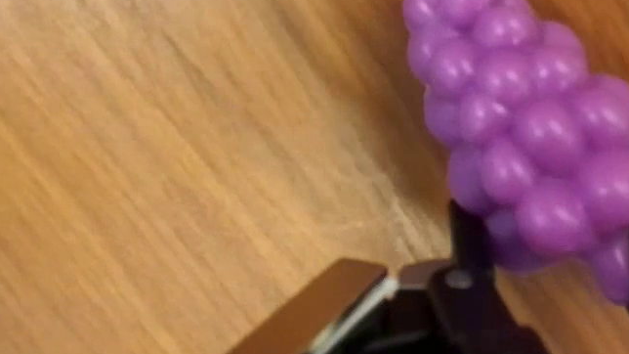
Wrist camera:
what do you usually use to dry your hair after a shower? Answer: a towel or hair dryer
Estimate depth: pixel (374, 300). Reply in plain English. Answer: Close to 11.7 centimeters.
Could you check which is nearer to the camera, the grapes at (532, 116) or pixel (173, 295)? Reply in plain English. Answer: The grapes at (532, 116) is closer.
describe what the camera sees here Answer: A shiny purple bunch of toy-like grapes lies on a brown wooden surface, with dark gripper parts at the bottom edge.
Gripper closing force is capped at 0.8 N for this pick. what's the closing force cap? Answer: The closing force cap is 0.8 N.
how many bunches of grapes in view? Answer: just one
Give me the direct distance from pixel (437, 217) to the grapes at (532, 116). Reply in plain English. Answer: It comes to 5.7 centimeters.
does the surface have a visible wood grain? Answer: Yes, the wood grain is visible.
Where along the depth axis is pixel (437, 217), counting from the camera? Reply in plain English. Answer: I'd estimate 19.1 centimeters.
